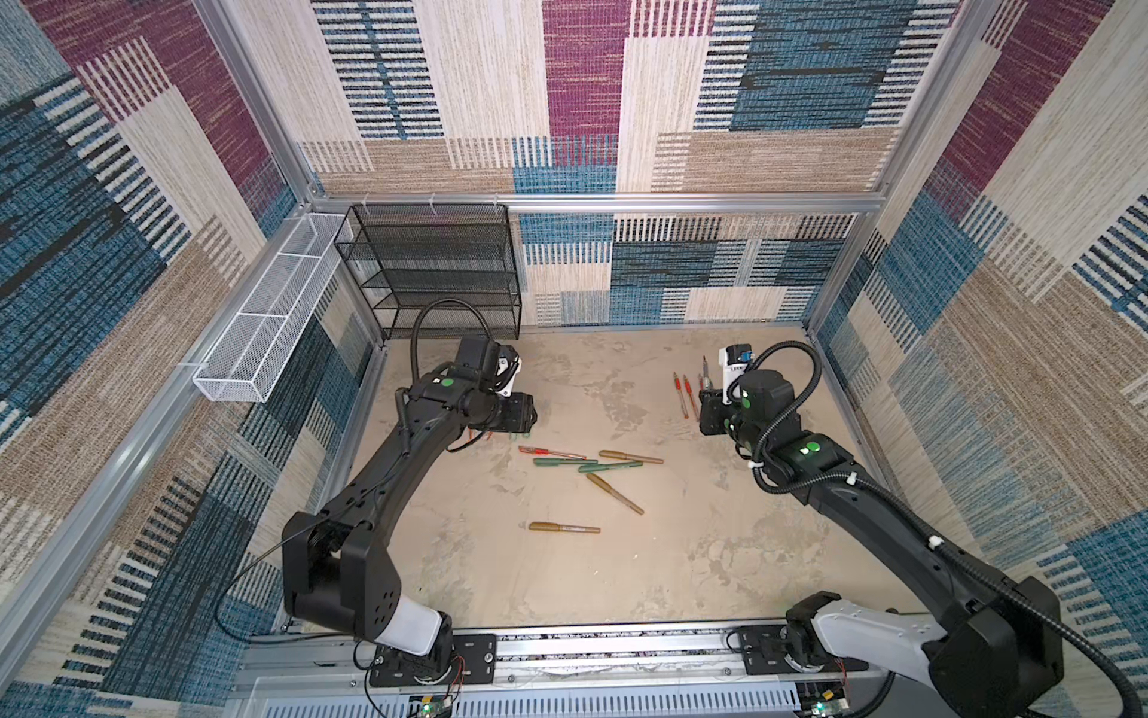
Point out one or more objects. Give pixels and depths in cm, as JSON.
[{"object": "brown pen diagonal", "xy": [610, 489], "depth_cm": 92.8}, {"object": "black wire mesh shelf", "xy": [425, 270], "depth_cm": 111.7}, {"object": "white wire mesh basket", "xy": [240, 365], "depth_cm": 71.0}]
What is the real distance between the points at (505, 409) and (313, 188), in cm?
63.6
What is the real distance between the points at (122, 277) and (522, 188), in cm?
65.3
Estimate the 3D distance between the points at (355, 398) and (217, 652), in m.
0.575
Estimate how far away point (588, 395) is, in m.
1.087
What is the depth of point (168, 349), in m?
0.634
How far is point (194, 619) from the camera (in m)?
0.667
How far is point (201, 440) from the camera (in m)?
0.688
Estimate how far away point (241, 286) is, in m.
0.759
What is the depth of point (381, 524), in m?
0.458
